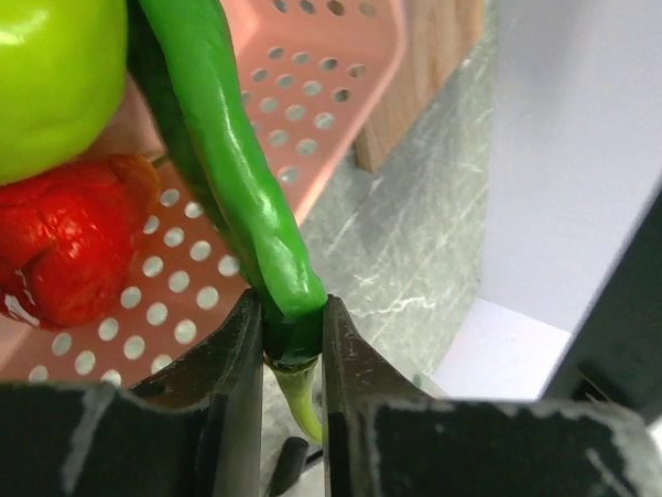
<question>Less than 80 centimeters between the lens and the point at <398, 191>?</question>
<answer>Yes.</answer>
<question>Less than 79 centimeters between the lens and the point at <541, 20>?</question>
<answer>Yes.</answer>
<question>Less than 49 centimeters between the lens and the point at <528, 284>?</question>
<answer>No.</answer>
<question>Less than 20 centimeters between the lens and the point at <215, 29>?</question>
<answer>Yes.</answer>
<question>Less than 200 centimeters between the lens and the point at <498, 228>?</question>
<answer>Yes.</answer>
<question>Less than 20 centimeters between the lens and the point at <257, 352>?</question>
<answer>Yes.</answer>
